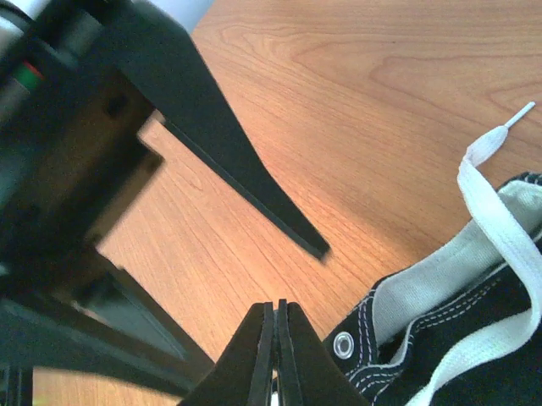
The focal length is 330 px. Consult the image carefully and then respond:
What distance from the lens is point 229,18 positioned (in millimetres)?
486

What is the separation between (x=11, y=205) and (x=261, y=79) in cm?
31.2

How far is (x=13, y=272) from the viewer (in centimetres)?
10.0

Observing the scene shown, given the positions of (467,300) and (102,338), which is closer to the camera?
(102,338)

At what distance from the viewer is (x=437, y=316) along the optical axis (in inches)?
5.24

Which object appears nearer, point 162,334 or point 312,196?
point 162,334

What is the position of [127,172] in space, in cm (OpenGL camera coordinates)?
(-5.5, 1.2, -12.7)

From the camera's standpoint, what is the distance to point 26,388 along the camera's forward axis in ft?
1.335

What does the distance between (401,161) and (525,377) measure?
0.133 meters

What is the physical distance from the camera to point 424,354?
0.131m

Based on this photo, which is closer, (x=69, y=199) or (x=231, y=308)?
(x=69, y=199)

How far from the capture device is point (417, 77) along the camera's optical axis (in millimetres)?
233

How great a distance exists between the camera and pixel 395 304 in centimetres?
13.6

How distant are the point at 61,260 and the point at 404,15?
0.955 feet

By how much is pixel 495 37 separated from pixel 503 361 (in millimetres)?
194

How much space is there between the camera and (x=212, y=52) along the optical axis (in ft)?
1.552

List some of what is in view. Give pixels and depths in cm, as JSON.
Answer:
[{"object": "top eyelet", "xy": [343, 342], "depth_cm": 13.0}]

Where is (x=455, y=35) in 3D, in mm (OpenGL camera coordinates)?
(127, 115, -227)
